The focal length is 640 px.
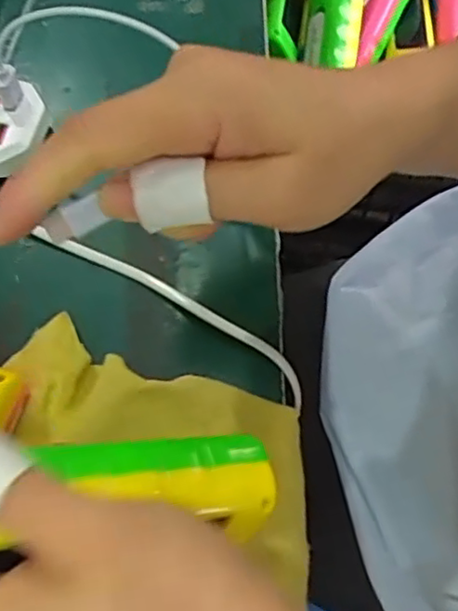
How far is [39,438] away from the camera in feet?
0.979

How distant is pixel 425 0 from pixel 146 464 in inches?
19.95

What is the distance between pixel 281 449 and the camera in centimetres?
29.9

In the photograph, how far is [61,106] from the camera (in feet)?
1.231

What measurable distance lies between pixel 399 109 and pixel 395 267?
22.4cm

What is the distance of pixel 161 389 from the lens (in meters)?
0.297

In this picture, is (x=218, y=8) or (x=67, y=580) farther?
(x=218, y=8)

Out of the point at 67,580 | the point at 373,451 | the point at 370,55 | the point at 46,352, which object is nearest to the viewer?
the point at 67,580

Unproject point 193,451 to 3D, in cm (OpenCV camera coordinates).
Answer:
(-1.2, 5.1, 22.2)

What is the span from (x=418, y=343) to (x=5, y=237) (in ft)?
0.909

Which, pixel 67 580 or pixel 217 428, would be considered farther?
pixel 217 428

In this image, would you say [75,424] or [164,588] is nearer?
[164,588]

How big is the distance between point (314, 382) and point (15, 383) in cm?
20.8

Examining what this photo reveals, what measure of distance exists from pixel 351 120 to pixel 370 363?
215mm

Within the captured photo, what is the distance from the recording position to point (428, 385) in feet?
1.249

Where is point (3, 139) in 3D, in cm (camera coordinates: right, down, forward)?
(-11.1, -8.1, 33.1)

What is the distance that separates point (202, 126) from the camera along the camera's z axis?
0.196 metres

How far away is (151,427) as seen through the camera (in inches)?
11.61

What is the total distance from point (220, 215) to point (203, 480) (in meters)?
0.088

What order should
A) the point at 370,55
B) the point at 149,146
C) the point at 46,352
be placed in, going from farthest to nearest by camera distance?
the point at 370,55 → the point at 46,352 → the point at 149,146

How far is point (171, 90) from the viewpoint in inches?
7.60

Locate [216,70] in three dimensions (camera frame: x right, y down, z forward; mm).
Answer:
(-3, -70, 197)

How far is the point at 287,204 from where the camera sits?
20.9 cm
